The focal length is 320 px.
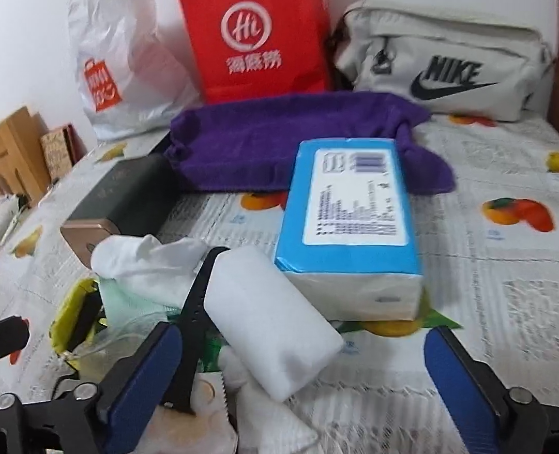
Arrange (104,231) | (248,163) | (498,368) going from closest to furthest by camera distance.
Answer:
1. (498,368)
2. (104,231)
3. (248,163)

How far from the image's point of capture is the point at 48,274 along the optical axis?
307 mm

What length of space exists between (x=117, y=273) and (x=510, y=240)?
0.322 metres

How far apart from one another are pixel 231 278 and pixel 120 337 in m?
0.089

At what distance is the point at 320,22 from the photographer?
43.5 cm

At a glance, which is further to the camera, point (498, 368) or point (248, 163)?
point (248, 163)

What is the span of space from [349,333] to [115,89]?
21.46 inches

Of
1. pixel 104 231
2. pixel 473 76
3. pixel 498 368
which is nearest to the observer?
pixel 498 368

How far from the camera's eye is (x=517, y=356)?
0.156m

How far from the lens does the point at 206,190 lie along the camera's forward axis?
14.39 inches

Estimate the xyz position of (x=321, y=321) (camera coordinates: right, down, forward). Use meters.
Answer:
(0.021, 0.049, 0.159)

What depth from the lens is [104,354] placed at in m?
0.177

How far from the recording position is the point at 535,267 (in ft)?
0.665

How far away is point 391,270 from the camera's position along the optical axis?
0.558ft

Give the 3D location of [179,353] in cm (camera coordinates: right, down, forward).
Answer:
(-3.7, 4.5, 10.4)

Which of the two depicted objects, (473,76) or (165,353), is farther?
(473,76)

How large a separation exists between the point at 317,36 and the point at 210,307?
43.3cm

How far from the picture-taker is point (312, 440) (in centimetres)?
15.2

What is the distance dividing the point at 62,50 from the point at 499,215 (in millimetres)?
1030

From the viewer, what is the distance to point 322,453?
14.7 centimetres

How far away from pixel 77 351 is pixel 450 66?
0.549 metres

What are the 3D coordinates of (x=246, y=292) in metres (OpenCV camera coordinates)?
(-0.018, 0.036, 0.172)

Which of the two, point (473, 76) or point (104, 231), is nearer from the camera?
point (104, 231)
